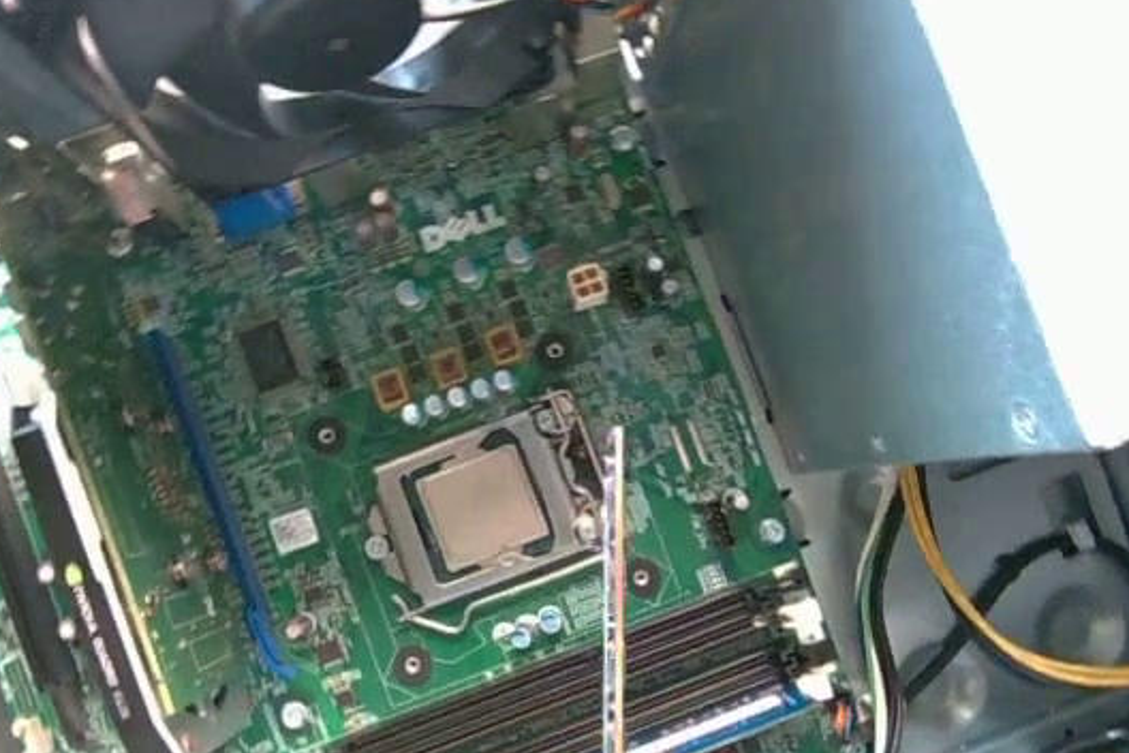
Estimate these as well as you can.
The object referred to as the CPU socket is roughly 6.7 centimeters long.
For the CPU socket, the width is 4.8 centimeters.
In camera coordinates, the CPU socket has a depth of 25.7 centimeters.
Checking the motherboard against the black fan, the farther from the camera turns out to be the motherboard.
